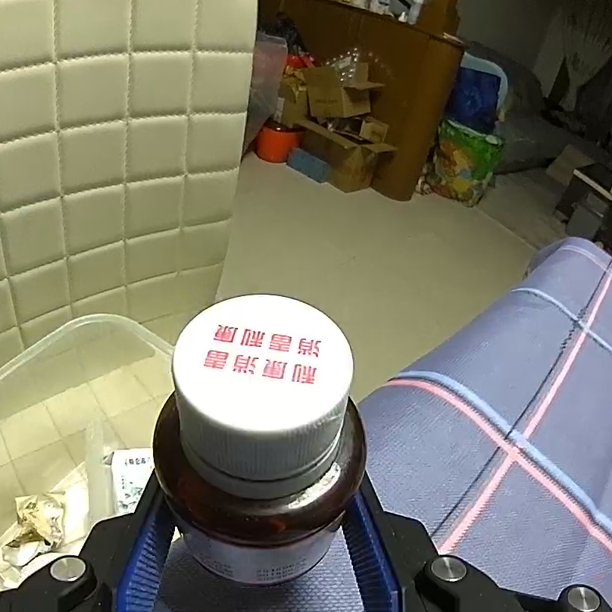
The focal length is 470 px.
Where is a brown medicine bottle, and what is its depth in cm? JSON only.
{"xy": [257, 433], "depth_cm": 6.7}
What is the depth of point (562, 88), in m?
3.892
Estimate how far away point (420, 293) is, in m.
1.629
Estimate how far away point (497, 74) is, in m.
1.960
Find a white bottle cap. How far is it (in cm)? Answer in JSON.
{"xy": [260, 368], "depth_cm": 7.3}
